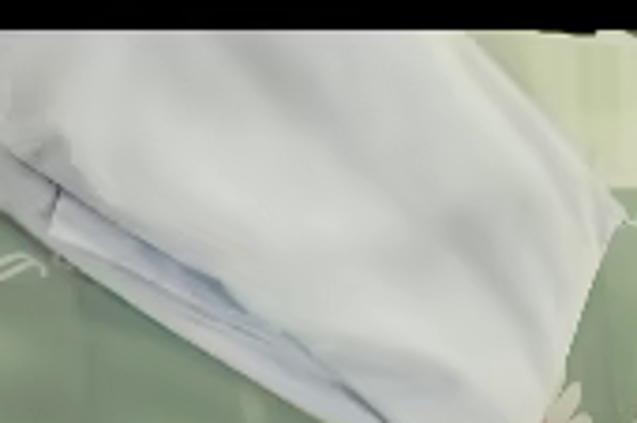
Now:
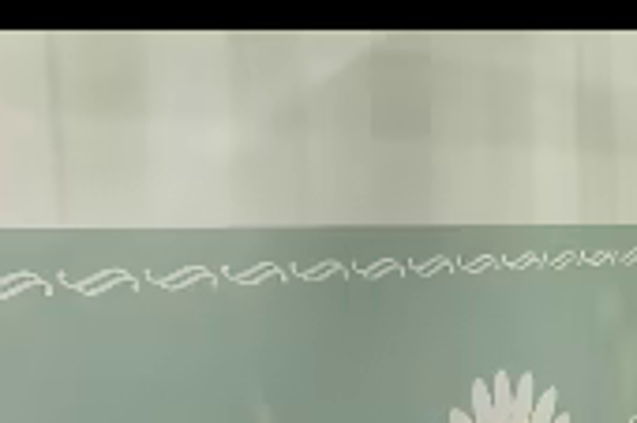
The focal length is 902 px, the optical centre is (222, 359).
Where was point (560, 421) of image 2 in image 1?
[571, 391]
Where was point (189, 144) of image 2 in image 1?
[181, 122]
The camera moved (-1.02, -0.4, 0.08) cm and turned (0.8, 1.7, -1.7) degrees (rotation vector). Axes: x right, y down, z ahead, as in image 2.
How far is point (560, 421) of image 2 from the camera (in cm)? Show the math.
Same point in image 1: (571, 391)
Lens distortion: small
Without the rotation = (571, 391) rotated by (-0.8, -1.7, 1.7) degrees = (540, 413)
Disparity in x = 540 - 560 = -20 px
Pixels from centre = 540 - 222 = 318 px
Depth = (focal length · move right - pixels from centre · move ahead) / disparity = (902 · (-1.02) - 318 · 0.08) / (-20) = (-920.04 - 25.44) / (-20) = -945.48 / (-20) = 47.3 cm
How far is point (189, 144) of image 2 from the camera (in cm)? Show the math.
Same point in image 1: (181, 122)
Lens distortion: small
Without the rotation = (181, 122) rotated by (-0.8, -1.7, 1.7) degrees = (161, 134)
Disparity in x = 161 - 189 = -28 px
Pixels from centre = 161 - 222 = -61 px
Depth = (focal length · move right - pixels from centre · move ahead) / disparity = (902 · (-1.02) - (-61) · 0.08) / (-28) = (-920.04 - (-4.88)) / (-28) = -915.16 / (-28) = 32.7 cm
